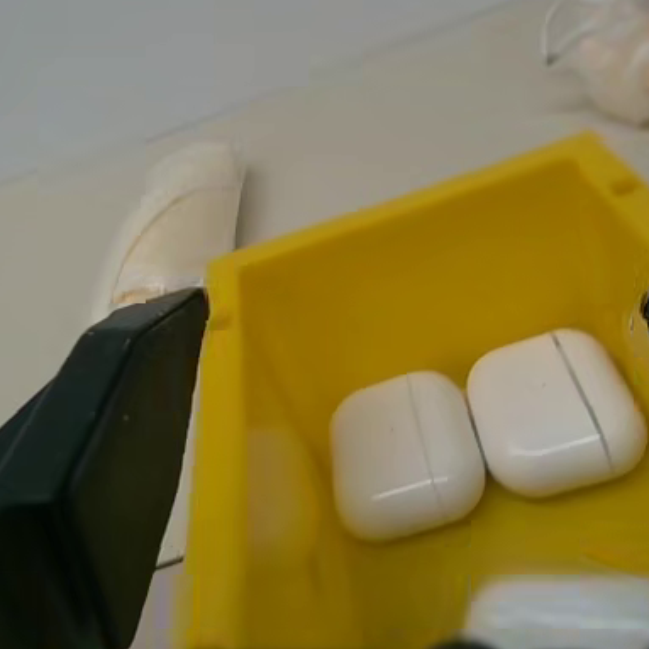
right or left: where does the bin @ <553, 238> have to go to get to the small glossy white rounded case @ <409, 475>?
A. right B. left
B
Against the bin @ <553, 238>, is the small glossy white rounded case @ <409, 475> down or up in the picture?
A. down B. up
A
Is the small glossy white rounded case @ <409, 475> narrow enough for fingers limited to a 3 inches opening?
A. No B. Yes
B
